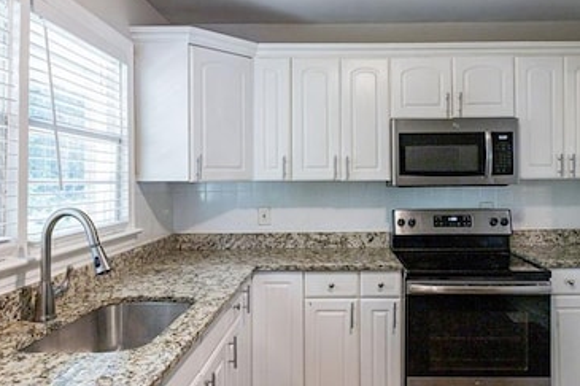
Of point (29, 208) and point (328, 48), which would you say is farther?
point (328, 48)

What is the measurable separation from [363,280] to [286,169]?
2.77 feet

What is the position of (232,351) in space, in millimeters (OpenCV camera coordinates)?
(-248, 730, 2243)

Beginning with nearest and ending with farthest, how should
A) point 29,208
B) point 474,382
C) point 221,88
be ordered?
point 29,208
point 474,382
point 221,88

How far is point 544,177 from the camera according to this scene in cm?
275

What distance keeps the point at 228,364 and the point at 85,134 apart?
120 cm

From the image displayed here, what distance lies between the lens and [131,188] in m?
2.70

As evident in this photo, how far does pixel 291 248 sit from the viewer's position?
10.5 feet

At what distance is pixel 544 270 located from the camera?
230cm

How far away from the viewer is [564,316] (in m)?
2.41

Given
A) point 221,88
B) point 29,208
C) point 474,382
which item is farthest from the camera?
point 221,88

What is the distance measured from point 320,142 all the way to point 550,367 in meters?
1.81

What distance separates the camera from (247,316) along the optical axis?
8.44 feet

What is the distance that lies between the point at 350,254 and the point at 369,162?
22.8 inches

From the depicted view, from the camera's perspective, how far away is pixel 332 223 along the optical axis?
10.5ft

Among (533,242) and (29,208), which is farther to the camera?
(533,242)

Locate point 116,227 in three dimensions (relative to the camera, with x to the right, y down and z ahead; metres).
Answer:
(-0.85, 0.18, 2.56)

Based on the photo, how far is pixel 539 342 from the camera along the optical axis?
2.31 meters

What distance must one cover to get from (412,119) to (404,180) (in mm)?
372

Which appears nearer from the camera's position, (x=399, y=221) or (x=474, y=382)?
(x=474, y=382)

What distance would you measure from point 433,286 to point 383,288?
0.30m

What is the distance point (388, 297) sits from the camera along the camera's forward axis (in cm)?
255

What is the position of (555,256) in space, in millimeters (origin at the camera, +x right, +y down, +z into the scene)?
(1541, 371, 2555)
